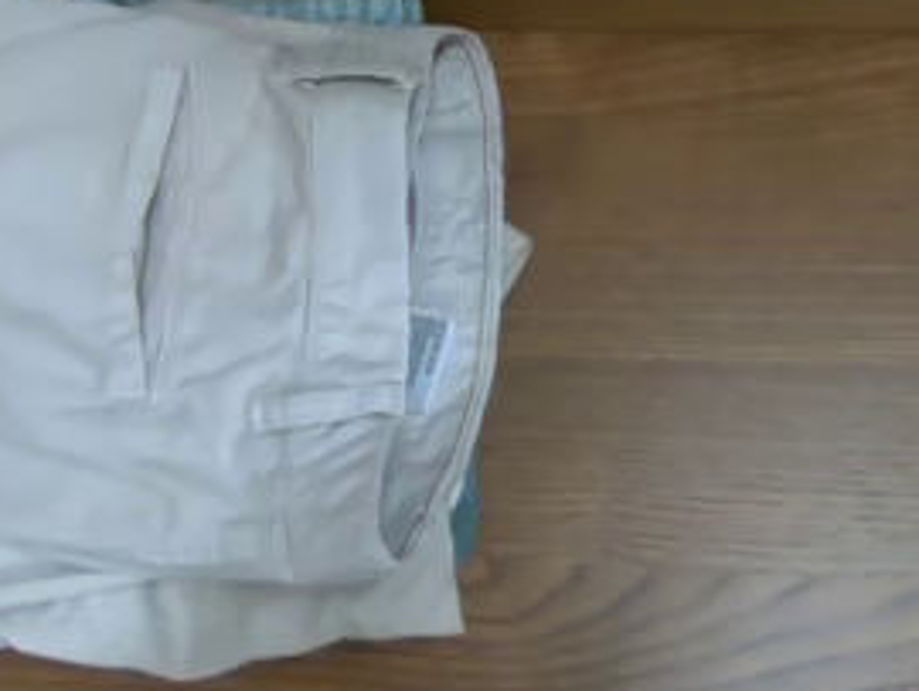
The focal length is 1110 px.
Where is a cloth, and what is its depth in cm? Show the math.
Position in the image: (171, 321)
Edges: (139, 669), (205, 5)
Size in pixels = √((205 - 139)² + (669 - 5)²) = 667 px
True size ≈ 26.8 cm
Distance = focal length · true size / size in pixels = 1110 · 26.8 / 667 = 44.6 cm
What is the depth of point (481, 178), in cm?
43.3
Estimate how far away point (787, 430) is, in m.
0.47
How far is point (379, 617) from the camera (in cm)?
41.2
